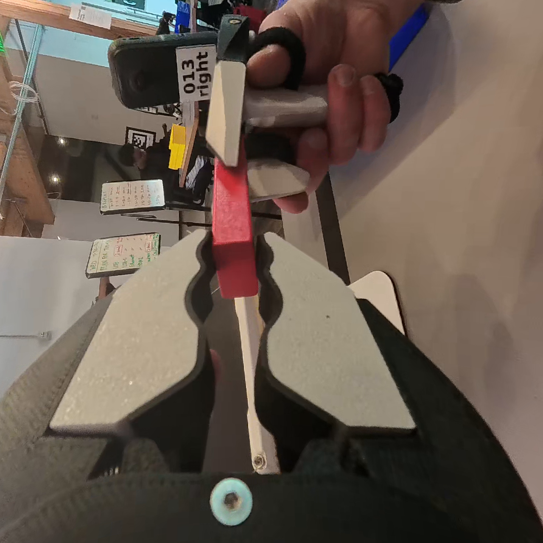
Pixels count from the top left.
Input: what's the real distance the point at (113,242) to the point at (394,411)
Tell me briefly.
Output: Close to 170.1 cm.
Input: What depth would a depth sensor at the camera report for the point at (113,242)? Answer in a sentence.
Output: I'd estimate 156.2 cm.
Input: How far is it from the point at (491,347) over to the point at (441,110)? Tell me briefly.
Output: Looks like 23.8 cm.
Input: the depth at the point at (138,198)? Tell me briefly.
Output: 168.5 cm, roughly.
